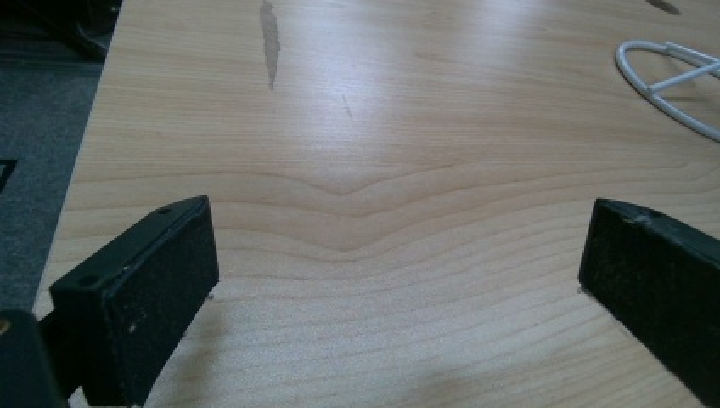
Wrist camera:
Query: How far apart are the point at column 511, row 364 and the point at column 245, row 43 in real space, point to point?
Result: 19.0 cm
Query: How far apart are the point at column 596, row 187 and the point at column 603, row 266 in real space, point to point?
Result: 11.8 cm
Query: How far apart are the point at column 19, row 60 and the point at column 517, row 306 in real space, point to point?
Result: 151.0 cm
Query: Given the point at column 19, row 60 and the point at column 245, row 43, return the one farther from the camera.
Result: The point at column 19, row 60
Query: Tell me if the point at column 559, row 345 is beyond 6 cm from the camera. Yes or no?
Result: Yes
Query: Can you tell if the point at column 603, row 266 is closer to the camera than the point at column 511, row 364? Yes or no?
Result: Yes
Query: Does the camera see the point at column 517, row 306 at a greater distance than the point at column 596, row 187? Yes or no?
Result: No
